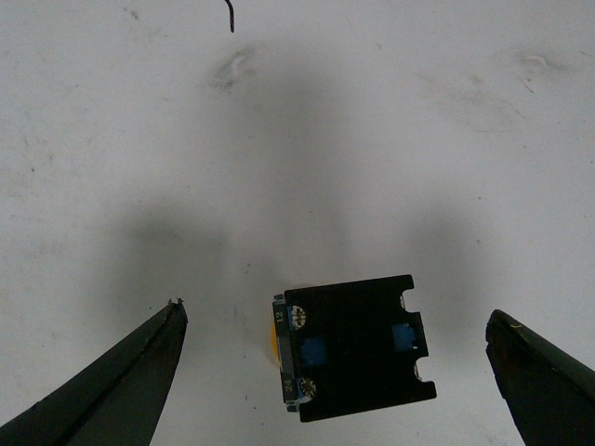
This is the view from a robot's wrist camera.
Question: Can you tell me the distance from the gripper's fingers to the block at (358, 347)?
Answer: approximately 17 millimeters

